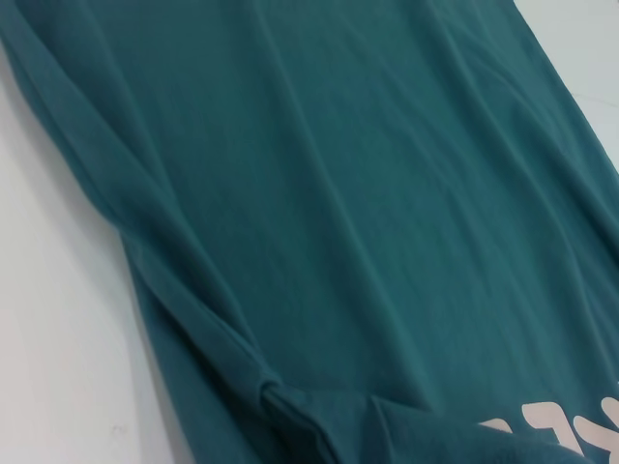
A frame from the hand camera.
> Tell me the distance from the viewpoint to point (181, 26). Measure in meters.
0.306
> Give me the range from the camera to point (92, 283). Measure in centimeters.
20.4
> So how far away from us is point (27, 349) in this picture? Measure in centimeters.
18.2
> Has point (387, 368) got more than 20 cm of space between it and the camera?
yes
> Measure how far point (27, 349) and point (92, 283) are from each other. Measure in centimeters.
3.1
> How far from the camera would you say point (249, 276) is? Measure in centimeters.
23.6
